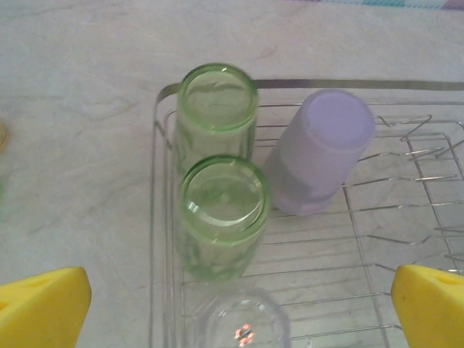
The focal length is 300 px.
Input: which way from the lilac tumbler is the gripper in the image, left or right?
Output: left
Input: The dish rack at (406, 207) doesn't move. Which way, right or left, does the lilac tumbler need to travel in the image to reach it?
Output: right
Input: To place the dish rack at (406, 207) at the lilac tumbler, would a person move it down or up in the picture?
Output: up
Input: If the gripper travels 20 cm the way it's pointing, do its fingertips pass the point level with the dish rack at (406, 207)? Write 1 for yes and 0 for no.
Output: 0
